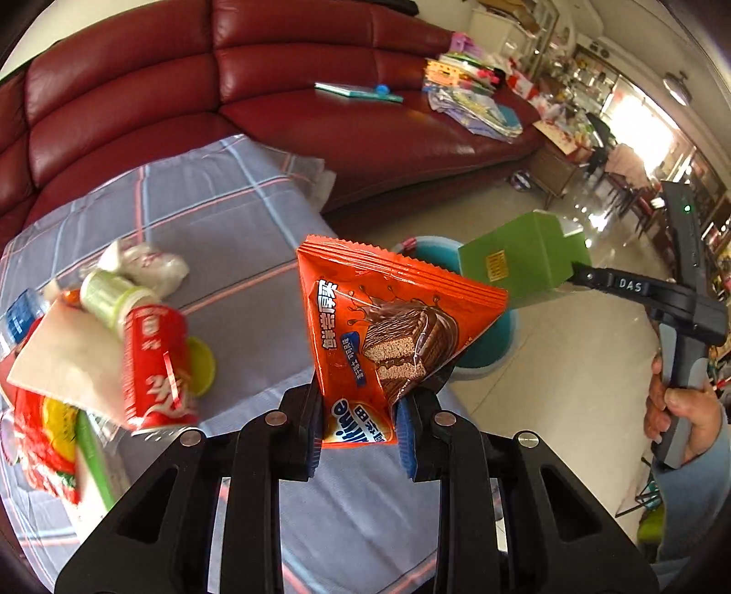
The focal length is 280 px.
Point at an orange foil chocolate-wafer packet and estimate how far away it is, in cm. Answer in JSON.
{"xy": [387, 318], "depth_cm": 8.9}
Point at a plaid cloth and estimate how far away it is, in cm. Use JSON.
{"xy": [227, 205], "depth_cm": 32.3}
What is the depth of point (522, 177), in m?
1.531
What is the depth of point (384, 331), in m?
0.089
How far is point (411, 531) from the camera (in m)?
0.165
